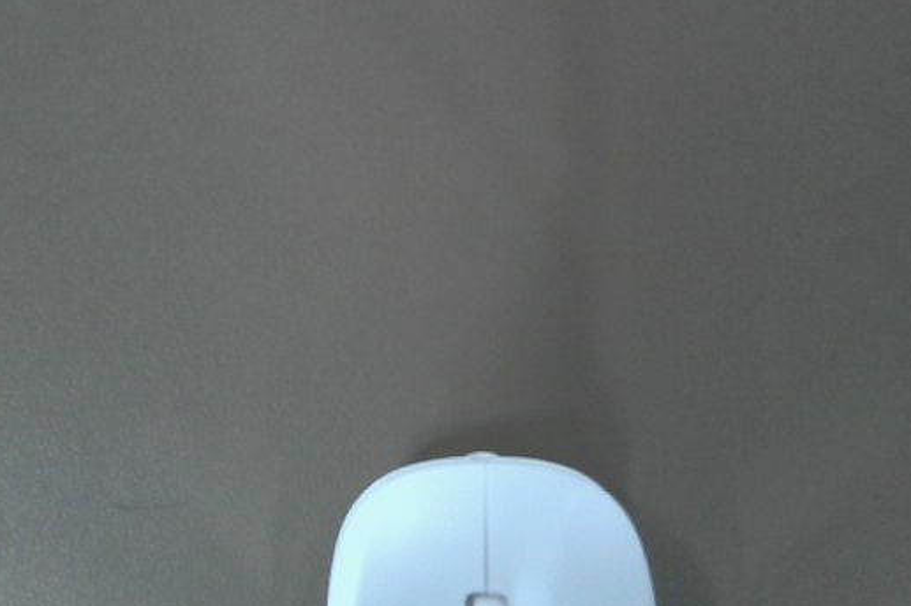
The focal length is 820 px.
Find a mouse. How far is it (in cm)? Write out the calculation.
Position in the image: (488, 605)
Endpoints: (328, 590), (652, 590)
Size in pixels = 652 − 328 = 324 px
Real size ≈ 5.0 cm
Depth = focal length × real size ÷ size in pixels = 820 × 5.0 ÷ 324 = 12.7 cm
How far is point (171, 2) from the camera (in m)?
0.15
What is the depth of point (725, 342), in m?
0.15
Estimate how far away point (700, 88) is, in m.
0.15
